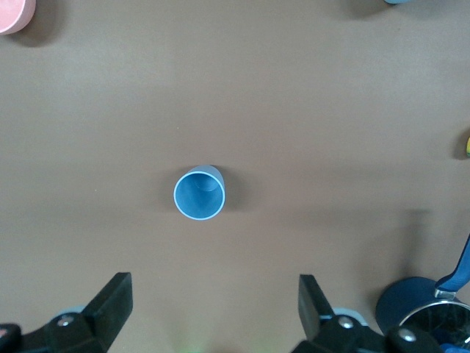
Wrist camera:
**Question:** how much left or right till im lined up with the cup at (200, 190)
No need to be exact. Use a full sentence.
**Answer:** The lateral shift required before the jaws line up with the cup at (200, 190) is 2 inches left.

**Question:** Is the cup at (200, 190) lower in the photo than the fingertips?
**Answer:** No.

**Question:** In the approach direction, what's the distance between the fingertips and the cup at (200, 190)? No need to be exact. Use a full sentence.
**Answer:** Measured along the approach axis, the fingertips are short of the cup at (200, 190) by 15 inches.

